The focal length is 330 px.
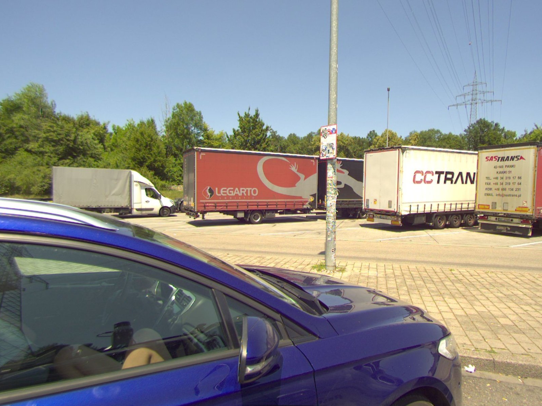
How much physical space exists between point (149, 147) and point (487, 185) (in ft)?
109

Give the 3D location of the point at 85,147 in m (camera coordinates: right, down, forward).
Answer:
(-21.97, -6.41, 40.93)

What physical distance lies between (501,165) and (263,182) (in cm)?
1188

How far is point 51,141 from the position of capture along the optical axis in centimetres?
3681

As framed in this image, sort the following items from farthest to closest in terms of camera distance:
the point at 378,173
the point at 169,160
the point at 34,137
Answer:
the point at 34,137, the point at 169,160, the point at 378,173

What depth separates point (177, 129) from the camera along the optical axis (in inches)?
1602

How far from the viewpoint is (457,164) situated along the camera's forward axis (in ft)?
57.5

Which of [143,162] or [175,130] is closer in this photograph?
[143,162]

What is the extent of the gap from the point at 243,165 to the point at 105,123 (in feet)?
120

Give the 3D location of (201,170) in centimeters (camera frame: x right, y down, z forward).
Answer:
(-363, -163, 1763)

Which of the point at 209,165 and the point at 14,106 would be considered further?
the point at 14,106

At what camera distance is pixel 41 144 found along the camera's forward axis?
37537 millimetres

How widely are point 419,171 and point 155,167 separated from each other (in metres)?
30.2

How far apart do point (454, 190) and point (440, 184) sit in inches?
47.7

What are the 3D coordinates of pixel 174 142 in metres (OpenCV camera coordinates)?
(-11.62, -7.06, 41.20)

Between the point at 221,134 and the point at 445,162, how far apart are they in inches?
1341

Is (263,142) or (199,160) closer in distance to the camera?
(199,160)

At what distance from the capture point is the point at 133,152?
37.3 meters

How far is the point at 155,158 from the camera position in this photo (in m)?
38.1

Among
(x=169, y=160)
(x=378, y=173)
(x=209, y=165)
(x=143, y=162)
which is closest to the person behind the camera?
(x=378, y=173)

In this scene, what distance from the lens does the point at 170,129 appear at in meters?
42.5

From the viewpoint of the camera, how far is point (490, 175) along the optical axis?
50.0ft

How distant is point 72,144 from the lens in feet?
123
